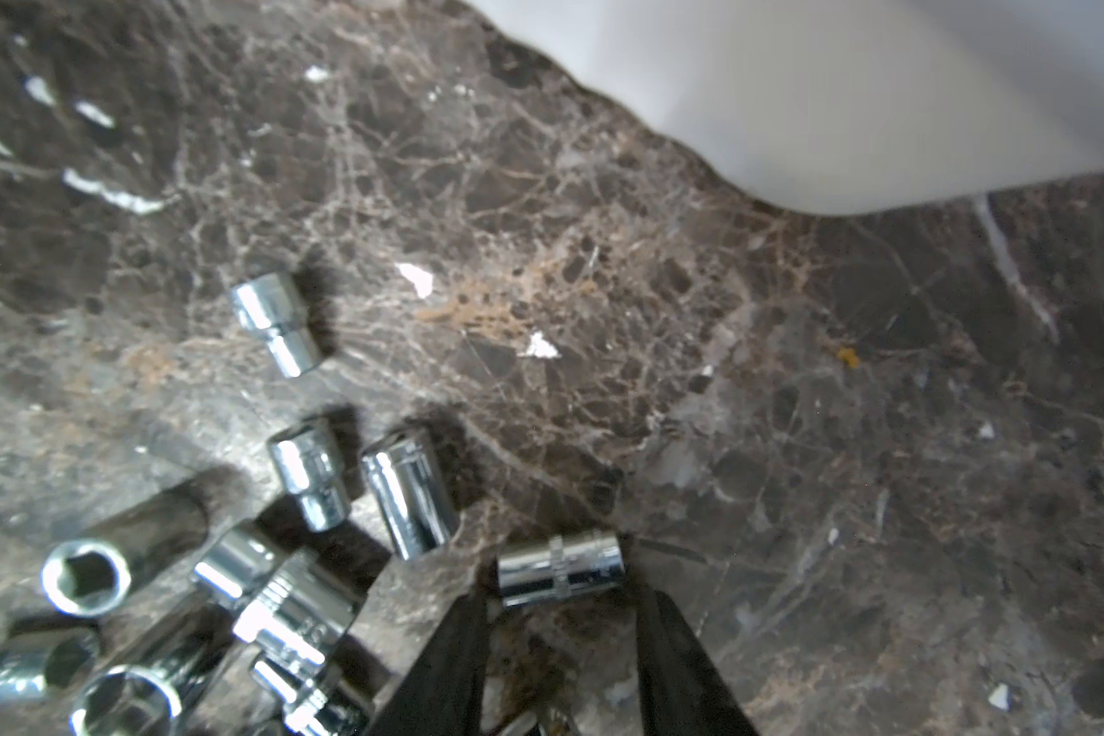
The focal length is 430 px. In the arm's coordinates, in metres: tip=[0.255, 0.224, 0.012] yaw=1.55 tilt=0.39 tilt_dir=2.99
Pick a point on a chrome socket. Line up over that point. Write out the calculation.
Chrome socket: at (565, 567)
Spot straight below the gripper: (559, 599)
Error right in the picture ~ 0.001 m
Error up in the picture ~ 0.010 m
Picture right, in the arm's axes = (cos(yaw), sin(yaw)) = (cos(1.55), sin(1.55)) = (0.021, 1.000)
Picture up, in the arm's axes = (-sin(yaw), cos(yaw)) = (-1.000, 0.021)
Move = error right * picture right + error up * picture up = 0.001 * (0.021, 1.000) + 0.010 * (-1.000, 0.021) = (-0.010, 0.001) m
Goal = tip + move = (0.255, 0.224) + (-0.010, 0.001) = (0.245, 0.225) m
Distance to move = sqrt((-0.010)**2 + 0.001**2) = 0.010 m
Lined up before moving (within 0.02 m)? 0.010 < 0.02, so yes
